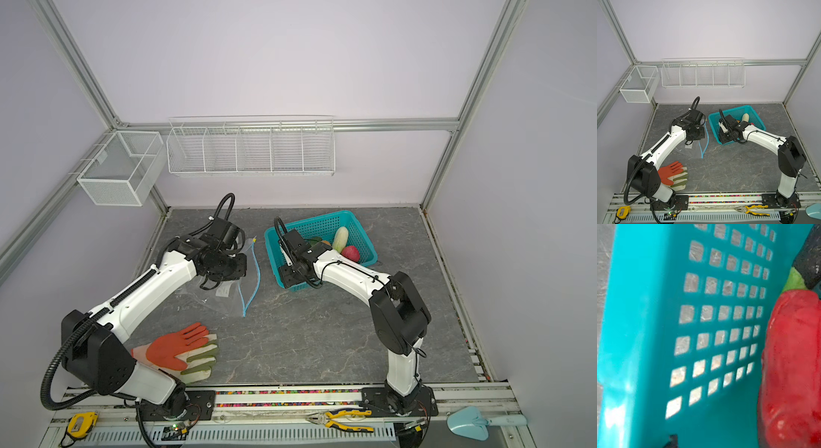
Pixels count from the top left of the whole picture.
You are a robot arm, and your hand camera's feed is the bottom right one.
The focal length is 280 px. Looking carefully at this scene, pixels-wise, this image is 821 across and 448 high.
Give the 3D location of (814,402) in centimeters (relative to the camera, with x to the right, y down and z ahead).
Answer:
(4.0, 2.3, 10.3)

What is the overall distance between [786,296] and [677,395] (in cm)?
6.1

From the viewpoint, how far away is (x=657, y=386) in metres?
0.096

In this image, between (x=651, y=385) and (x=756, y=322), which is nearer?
(x=651, y=385)

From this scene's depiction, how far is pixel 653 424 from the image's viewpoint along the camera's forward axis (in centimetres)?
9.9

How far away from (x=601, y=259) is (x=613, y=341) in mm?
140

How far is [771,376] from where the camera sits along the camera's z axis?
0.112 metres

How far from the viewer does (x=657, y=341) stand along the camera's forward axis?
0.296 feet

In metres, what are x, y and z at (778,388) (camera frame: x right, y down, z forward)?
(0.028, 0.019, 0.109)

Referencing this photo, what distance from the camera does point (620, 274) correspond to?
8.8 cm

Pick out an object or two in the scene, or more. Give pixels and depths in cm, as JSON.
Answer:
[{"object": "red toy pepper", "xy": [820, 377], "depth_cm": 10.7}]

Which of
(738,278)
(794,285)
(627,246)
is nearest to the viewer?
(627,246)

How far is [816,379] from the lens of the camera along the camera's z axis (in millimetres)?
106

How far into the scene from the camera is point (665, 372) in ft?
0.321

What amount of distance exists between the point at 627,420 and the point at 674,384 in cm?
1.8

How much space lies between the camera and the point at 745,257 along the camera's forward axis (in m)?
0.129

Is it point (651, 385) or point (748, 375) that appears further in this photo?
point (748, 375)

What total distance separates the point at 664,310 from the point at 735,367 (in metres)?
0.069
